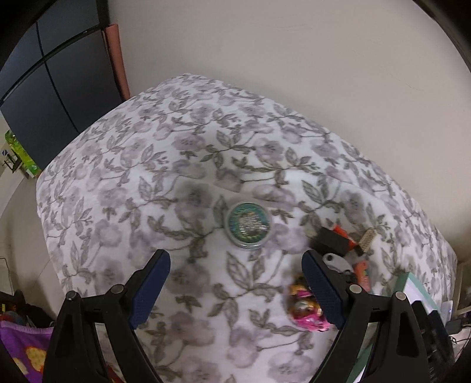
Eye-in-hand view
The width across the round tin works out to 6 cm.
Of the floral bedspread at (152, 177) and the round tin, the more remote from the camera is the floral bedspread.
distance from the floral bedspread at (152, 177) to the round tin at (247, 225) is roughly 20 cm
